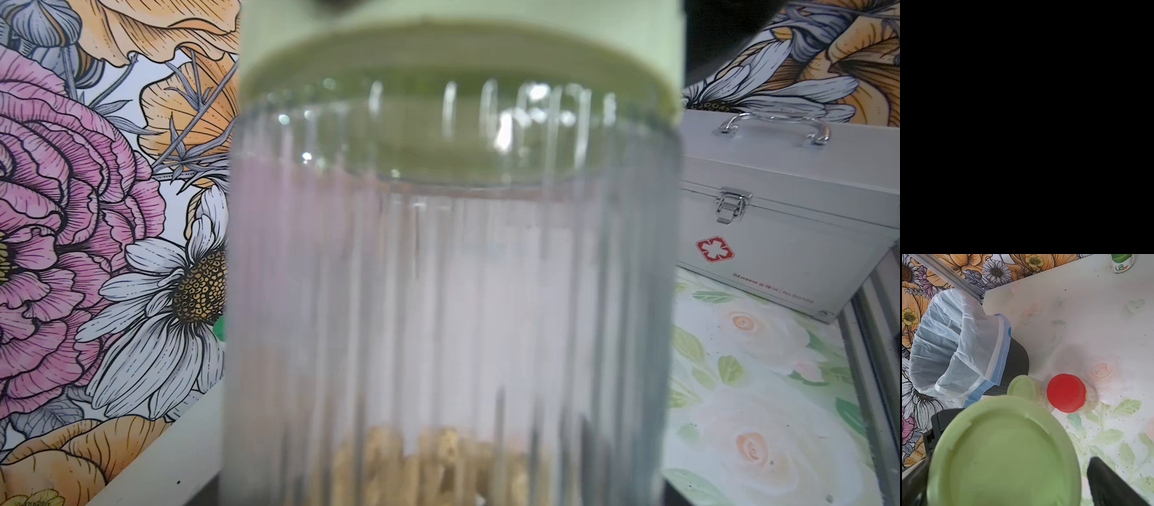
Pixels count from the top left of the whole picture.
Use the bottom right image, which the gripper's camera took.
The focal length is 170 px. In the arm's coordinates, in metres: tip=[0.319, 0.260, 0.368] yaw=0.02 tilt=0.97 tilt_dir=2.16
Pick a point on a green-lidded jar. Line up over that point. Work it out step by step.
Green-lidded jar: at (1022, 385)
Where the gripper would land: (1012, 465)
Offset right in the picture ≈ -0.148 m (measured parallel to the ground, though from here the point appears right of the landing spot)
Offset up in the picture ≈ 0.099 m
Picture right, in the arm's axes = (cos(yaw), sin(yaw)) = (cos(0.02), sin(0.02)) = (1.000, 0.020)
Picture up, in the arm's axes = (-sin(yaw), cos(yaw)) = (-0.020, 1.000)
Move = offset right * picture right + offset up * picture up = -0.148 * (1.000, 0.020) + 0.099 * (-0.020, 1.000) = (-0.150, 0.096) m
Target = tip + move = (0.319, 0.260) + (-0.150, 0.096) = (0.169, 0.356) m
Distance to move = sqrt((-0.150)^2 + 0.096^2) = 0.178 m
Lined up to begin with (within 0.02 m)? 0.178 >= 0.02, so no
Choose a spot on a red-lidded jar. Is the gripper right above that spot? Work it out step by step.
Red-lidded jar: at (1066, 392)
Where the gripper would land: (1012, 465)
Offset right in the picture ≈ -0.050 m (measured parallel to the ground, though from here the point appears right of the landing spot)
Offset up in the picture ≈ 0.076 m
Picture right, in the arm's axes = (cos(yaw), sin(yaw)) = (cos(0.02), sin(0.02)) = (1.000, 0.020)
Picture up, in the arm's axes = (-sin(yaw), cos(yaw)) = (-0.020, 1.000)
Move = offset right * picture right + offset up * picture up = -0.050 * (1.000, 0.020) + 0.076 * (-0.020, 1.000) = (-0.052, 0.075) m
Target = tip + move = (0.319, 0.260) + (-0.052, 0.075) = (0.267, 0.335) m
Distance to move = sqrt((-0.052)^2 + 0.075^2) = 0.091 m
Lined up (within 0.02 m)? 0.091 >= 0.02, so no
